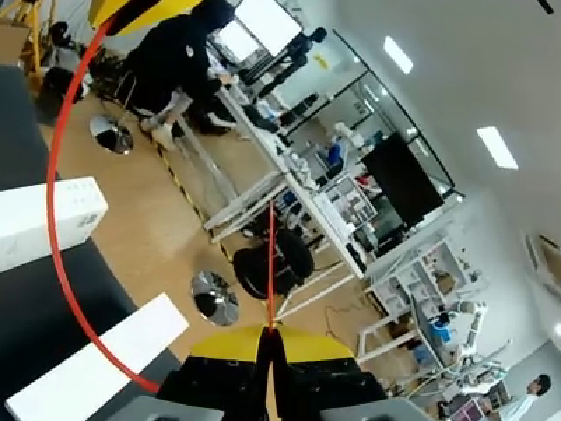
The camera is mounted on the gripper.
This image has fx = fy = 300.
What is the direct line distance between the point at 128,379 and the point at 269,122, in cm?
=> 184.8 cm
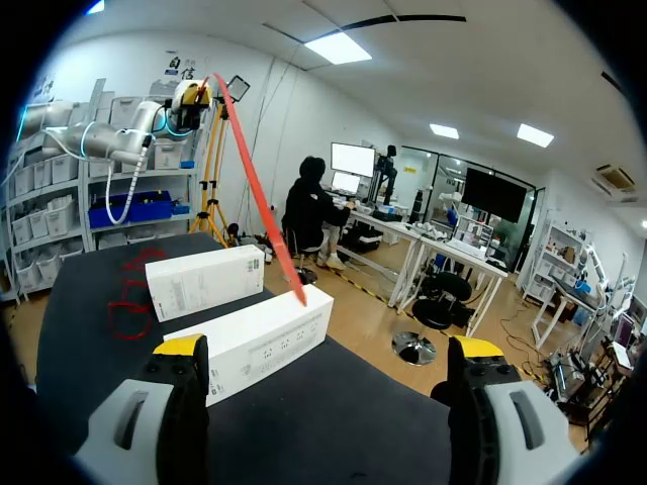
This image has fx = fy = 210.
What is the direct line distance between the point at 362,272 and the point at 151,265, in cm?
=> 240.8 cm
